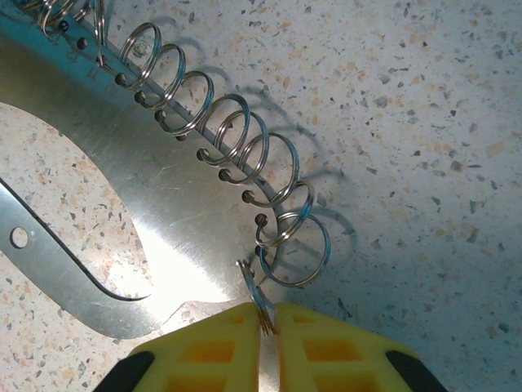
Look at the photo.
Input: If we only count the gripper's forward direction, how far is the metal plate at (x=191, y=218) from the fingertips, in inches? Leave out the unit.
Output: 1.0
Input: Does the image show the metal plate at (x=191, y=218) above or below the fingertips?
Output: above
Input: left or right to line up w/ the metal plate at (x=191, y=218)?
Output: left
